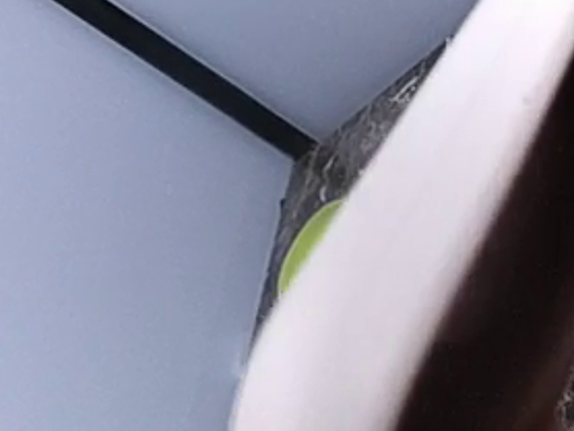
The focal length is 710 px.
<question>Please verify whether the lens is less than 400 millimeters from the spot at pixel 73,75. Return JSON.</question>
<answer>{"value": false}</answer>
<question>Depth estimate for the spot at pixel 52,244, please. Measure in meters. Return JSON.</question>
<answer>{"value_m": 0.740}</answer>
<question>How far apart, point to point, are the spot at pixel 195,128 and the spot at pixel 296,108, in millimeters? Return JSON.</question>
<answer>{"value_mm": 152}</answer>
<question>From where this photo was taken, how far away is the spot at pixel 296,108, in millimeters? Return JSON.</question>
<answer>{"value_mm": 998}</answer>
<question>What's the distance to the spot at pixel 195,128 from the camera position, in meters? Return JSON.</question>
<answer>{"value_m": 0.941}</answer>
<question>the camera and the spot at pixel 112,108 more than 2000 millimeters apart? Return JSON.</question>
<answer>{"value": false}</answer>
